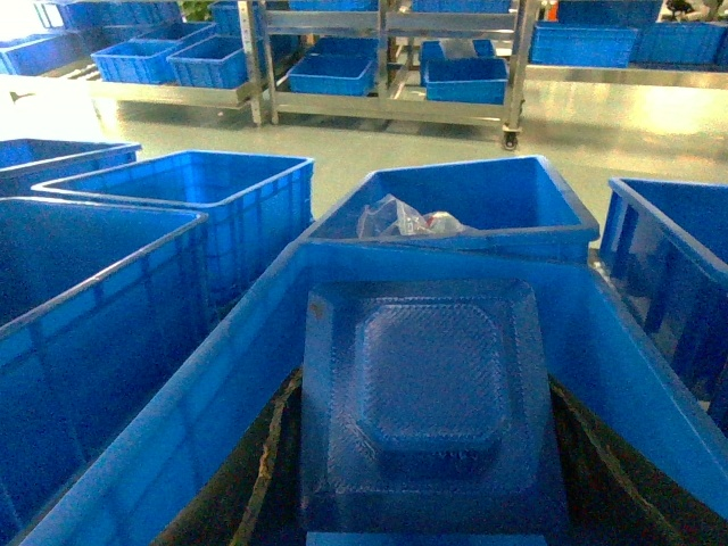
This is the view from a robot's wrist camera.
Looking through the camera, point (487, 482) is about 6.8cm away.
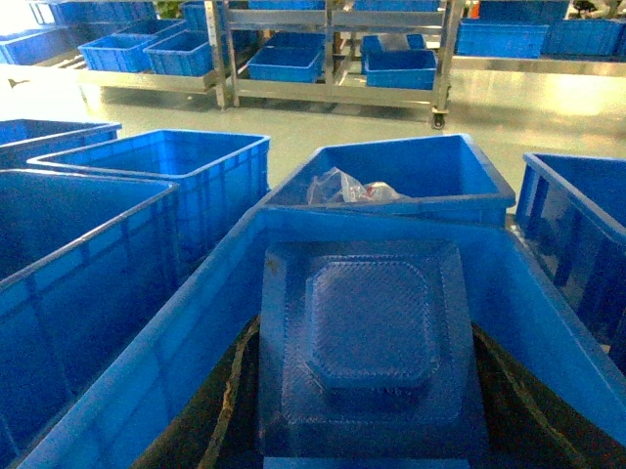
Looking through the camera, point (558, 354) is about 30.3cm away.
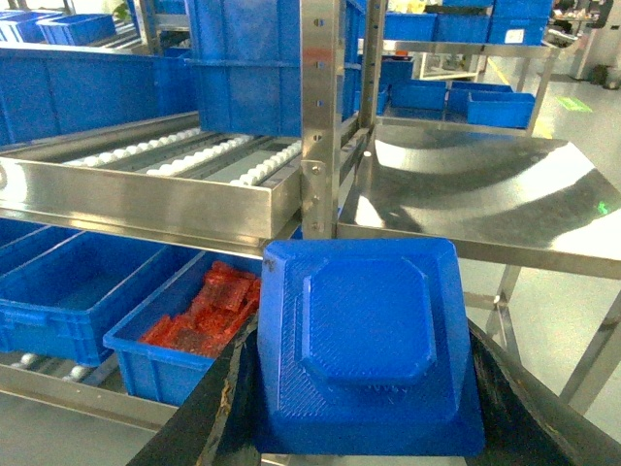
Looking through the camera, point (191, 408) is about 6.3cm away.
